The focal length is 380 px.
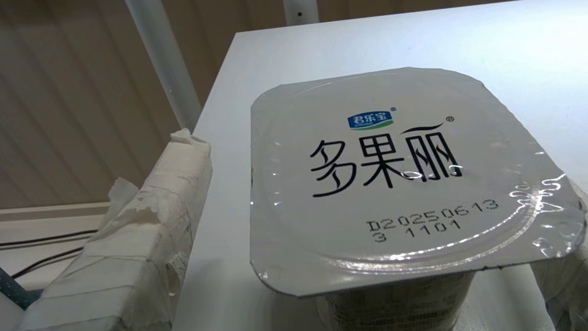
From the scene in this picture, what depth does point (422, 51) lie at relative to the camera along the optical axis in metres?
0.249

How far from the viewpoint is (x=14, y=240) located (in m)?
0.883

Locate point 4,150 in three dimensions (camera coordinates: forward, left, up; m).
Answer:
(0.814, 0.591, 0.029)

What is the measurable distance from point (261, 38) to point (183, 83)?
0.167m

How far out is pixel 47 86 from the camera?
709 millimetres

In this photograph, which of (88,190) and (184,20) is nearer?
(184,20)

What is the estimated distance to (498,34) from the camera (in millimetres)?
249

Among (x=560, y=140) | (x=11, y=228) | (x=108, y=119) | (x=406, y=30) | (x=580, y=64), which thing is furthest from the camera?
(x=11, y=228)

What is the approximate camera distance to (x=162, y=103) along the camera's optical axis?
0.720m

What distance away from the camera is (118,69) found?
0.676 metres

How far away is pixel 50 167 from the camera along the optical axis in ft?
2.755

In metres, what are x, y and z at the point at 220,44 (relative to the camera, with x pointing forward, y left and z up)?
(0.633, 0.120, 0.197)

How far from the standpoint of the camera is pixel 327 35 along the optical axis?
287 millimetres

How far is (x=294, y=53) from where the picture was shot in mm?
276

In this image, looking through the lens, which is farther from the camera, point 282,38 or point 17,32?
point 17,32

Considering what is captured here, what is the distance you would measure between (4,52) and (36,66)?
47 millimetres

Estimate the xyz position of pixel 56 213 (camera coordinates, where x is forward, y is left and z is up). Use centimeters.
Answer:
(91.0, 54.8, -11.3)

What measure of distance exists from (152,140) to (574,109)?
2.392 ft

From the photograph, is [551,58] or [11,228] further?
[11,228]

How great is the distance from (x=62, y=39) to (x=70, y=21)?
0.039m

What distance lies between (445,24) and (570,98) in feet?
0.361

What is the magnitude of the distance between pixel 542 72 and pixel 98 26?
0.642m

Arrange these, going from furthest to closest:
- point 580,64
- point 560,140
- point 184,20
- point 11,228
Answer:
point 11,228, point 184,20, point 580,64, point 560,140
